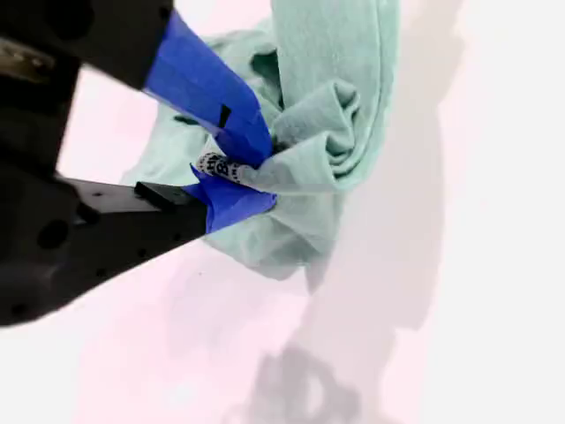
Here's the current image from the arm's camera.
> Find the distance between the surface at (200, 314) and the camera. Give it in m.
Approximately 0.189 meters.
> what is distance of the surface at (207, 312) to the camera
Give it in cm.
Approximately 18.7 centimeters.
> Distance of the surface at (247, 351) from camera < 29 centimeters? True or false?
True.
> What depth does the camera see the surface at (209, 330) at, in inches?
Approximately 7.3 inches.
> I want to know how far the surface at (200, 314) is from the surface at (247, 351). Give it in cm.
Approximately 3.4 centimeters.
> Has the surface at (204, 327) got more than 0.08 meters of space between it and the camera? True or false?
True.
